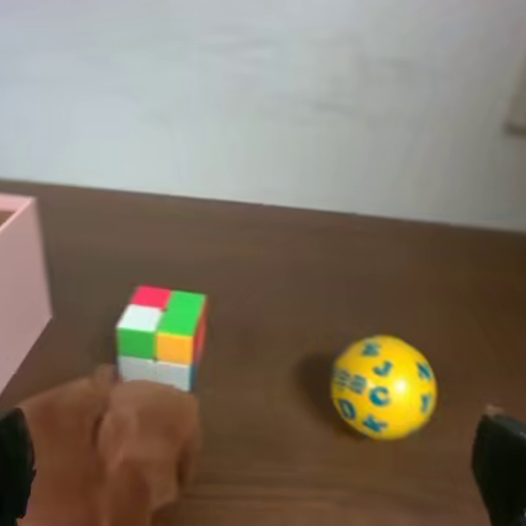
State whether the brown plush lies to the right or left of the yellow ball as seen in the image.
Left.
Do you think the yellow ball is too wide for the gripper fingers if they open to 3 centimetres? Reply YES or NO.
YES.
